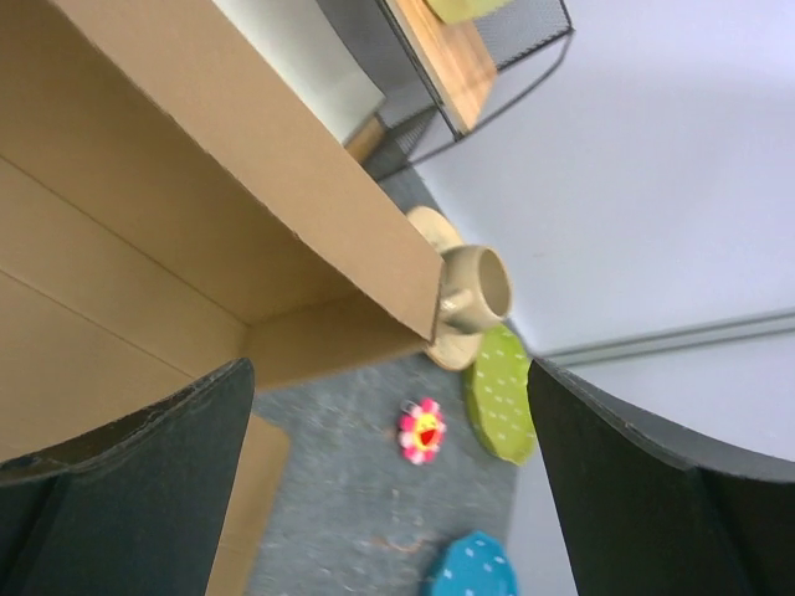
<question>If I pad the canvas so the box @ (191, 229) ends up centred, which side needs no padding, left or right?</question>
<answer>Right</answer>
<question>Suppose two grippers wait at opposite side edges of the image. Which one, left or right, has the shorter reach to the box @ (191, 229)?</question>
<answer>Left</answer>
